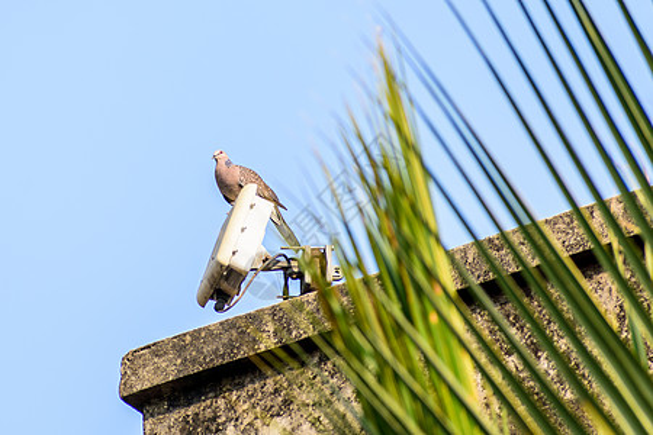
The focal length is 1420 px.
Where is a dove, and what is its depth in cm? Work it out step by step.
Pixel: (244, 177)
Opposite edges: (214, 157), (299, 244)
Size in the image = √((299 − 214)² + (244 − 157)²) = 122 px
Real size ≈ 28.0 cm
Distance = focal length × real size / size in the image = 1420 × 28.0 / 122 = 325.9 cm
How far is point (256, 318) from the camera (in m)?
1.604
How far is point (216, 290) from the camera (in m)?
1.984
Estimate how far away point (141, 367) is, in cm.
162.2
